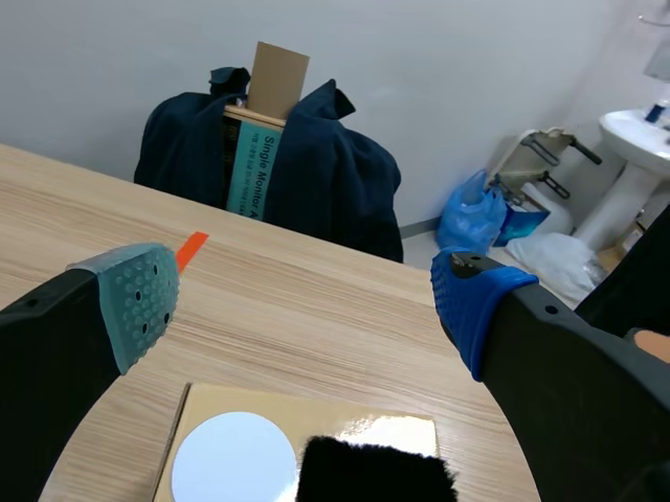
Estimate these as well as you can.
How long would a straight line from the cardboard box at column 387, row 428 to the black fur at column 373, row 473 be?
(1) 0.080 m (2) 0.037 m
2

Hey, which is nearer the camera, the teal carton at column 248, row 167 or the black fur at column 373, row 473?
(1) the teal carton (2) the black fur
2

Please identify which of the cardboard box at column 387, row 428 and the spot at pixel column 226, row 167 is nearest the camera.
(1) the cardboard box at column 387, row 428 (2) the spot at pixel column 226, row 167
1

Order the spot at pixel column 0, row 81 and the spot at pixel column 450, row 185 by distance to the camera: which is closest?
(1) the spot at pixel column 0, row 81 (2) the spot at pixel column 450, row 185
1

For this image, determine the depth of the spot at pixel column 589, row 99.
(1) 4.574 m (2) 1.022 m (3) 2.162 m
3

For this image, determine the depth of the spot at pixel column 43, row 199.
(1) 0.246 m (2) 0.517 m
2

